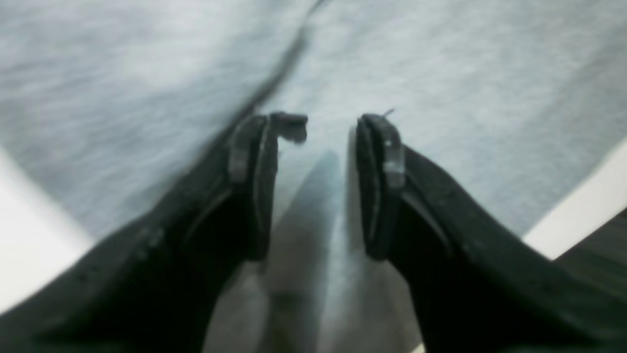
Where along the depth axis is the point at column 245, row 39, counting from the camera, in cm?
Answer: 12.0 centimetres
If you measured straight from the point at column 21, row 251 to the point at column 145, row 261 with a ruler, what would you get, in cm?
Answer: 8.3 centimetres
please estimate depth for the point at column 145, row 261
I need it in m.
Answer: 0.062 metres
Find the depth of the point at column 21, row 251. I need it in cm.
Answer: 11.2 centimetres
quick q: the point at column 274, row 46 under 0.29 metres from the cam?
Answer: yes
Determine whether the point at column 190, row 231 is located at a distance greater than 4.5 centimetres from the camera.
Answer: yes
